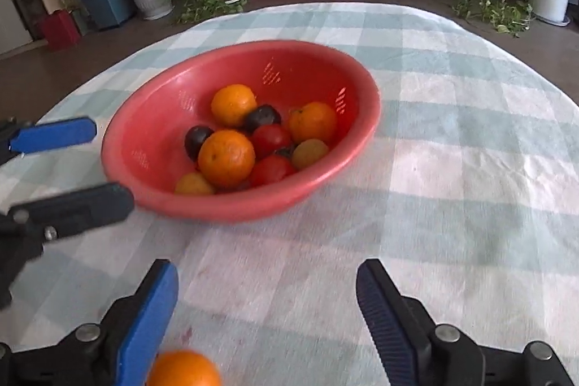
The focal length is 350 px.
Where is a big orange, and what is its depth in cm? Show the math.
Location: (228, 155)
Edge pixels: (206, 179), (247, 138)
Size in the image = √((247 − 206)² + (179 − 138)²) = 58 px
Real size ≈ 3.8 cm
Depth = focal length × real size / size in the image = 350 × 3.8 / 58 = 22.9 cm
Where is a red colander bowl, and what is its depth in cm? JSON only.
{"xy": [143, 155], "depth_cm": 25.3}
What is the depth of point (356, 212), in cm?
21.9
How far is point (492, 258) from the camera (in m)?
0.171
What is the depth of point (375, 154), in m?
0.250
